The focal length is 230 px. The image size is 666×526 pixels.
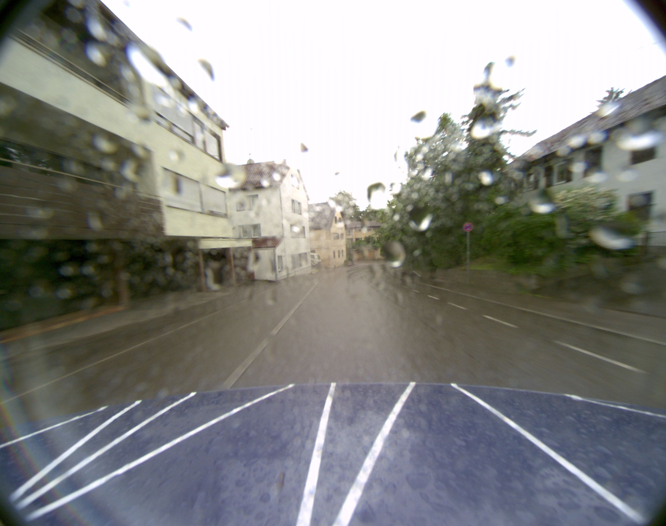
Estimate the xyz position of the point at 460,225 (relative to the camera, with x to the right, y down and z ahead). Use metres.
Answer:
(7.33, -2.30, 13.56)

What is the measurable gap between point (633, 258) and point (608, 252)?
673 millimetres

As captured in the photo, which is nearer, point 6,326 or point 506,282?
point 6,326

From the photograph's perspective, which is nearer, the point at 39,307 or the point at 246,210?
the point at 39,307

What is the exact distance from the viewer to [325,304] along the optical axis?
9.07 meters

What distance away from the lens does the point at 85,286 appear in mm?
7492

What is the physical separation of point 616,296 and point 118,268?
50.5 feet

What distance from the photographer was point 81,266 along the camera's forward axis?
7398 millimetres

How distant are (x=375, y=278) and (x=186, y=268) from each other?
45.1ft

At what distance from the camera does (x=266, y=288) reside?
1537cm

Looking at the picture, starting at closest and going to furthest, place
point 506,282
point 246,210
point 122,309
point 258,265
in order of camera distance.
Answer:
1. point 122,309
2. point 506,282
3. point 258,265
4. point 246,210

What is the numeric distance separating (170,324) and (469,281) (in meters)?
12.8

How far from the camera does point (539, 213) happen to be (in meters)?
8.43

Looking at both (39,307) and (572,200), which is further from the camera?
(572,200)

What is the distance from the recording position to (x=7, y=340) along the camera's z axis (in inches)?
212

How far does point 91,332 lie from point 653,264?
18015 mm

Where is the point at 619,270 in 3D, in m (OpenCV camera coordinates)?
(10.25, 0.18, 8.42)

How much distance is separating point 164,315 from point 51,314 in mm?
2621

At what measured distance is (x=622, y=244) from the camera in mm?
8570

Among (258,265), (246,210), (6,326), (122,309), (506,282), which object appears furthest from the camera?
(246,210)

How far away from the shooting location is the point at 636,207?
10.1 metres

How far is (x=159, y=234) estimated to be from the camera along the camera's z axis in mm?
7309

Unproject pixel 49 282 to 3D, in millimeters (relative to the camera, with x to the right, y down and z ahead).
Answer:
(-8015, 470, 6591)
